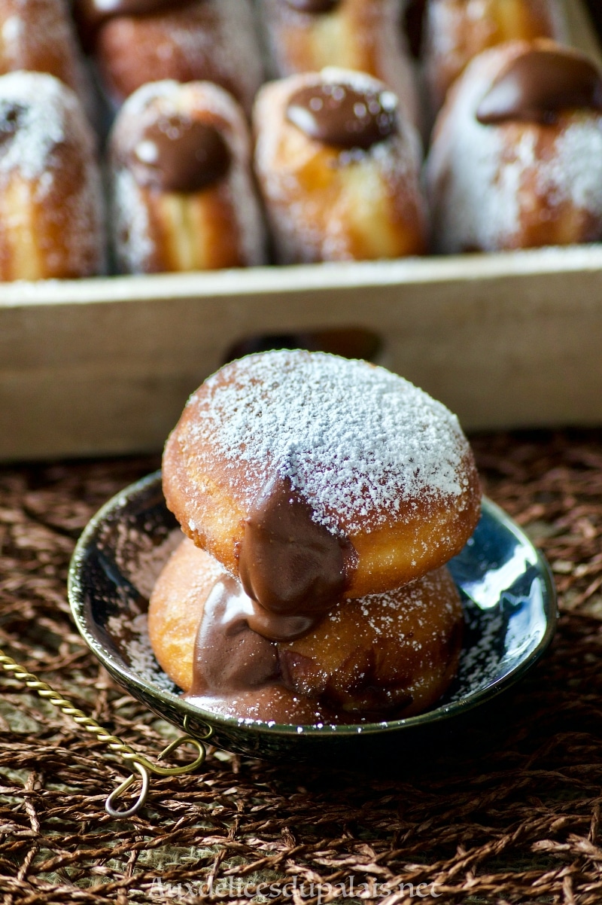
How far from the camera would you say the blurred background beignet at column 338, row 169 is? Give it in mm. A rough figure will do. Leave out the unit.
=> 471
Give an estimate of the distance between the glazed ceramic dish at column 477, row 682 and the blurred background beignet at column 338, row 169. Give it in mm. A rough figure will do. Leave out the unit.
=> 227
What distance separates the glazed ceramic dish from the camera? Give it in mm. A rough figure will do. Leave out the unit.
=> 313
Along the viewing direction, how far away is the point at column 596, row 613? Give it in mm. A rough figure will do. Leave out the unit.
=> 376
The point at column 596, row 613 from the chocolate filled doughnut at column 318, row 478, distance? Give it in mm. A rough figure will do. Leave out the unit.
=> 121
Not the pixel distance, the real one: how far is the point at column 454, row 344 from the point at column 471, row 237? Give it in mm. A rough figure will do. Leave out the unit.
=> 56
